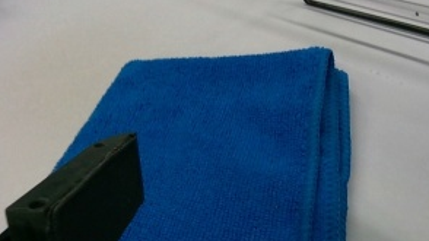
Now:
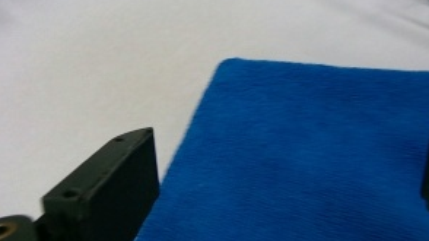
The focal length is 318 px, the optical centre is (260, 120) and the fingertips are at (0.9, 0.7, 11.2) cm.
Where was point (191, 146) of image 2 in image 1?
[88, 126]
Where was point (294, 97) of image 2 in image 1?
[175, 83]
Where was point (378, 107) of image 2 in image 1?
[237, 84]
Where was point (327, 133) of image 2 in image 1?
[198, 108]
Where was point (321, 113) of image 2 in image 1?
[195, 93]
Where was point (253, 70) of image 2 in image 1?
[147, 67]
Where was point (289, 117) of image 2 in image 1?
[170, 99]
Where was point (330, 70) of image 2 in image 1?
[204, 60]
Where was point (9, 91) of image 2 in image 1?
out of view
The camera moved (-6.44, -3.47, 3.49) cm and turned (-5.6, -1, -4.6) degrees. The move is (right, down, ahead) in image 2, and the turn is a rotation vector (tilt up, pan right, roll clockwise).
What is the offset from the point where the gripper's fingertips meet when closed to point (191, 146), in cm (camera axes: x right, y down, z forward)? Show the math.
In image 1: (88, 126)
Lens distortion: small
Without the rotation = (88, 126) rotated by (5.6, 1, 4.6) degrees = (96, 81)
Shift in x = 96 − 191 = -95 px
Pixels from centre = 96 − 260 = -164 px
Depth = (focal length × move right − pixels from centre × move ahead) ÷ shift = (318 × (-6.44) − (-164) × 3.49) ÷ (-95) = (-2047.92 − (-572.36)) ÷ (-95) = -1475.56 ÷ (-95) = 15.5 cm
Right of the camera = (x − centre x) × depth ÷ focal length = (191 − 260) × 15.5 ÷ 318 = -3.4 cm
Down from the camera = (y − centre y) × depth ÷ focal length = (146 − 120) × 15.5 ÷ 318 = 1.3 cm
Offset = (right, down, depth) − fingertips = (-3.4, 1.3, 15.5) − (0.9, 0.7, 11.2) = (-4.3, 0.6, 4.3) cm
Between the fingers? no
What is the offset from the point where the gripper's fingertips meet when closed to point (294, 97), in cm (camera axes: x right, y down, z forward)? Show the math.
In image 1: (175, 83)
Lens distortion: small
Without the rotation = (175, 83) rotated by (5.6, 1, 4.6) degrees = (184, 45)
Shift in x = 184 − 294 = -110 px
Pixels from centre = 184 − 260 = -76 px
Depth = (focal length × move right − pixels from centre × move ahead) ÷ shift = (318 × (-6.44) − (-76) × 3.49) ÷ (-110) = (-2047.92 − (-265.24)) ÷ (-110) = -1782.68 ÷ (-110) = 16.2 cm
Right of the camera = (x − centre x) × depth ÷ focal length = (294 − 260) × 16.2 ÷ 318 = 1.7 cm
Down from the camera = (y − centre y) × depth ÷ focal length = (97 − 120) × 16.2 ÷ 318 = -1.2 cm
Offset = (right, down, depth) − fingertips = (1.7, -1.2, 16.2) − (0.9, 0.7, 11.2) = (0.8, -1.9, 5.0) cm
Between the fingers? no
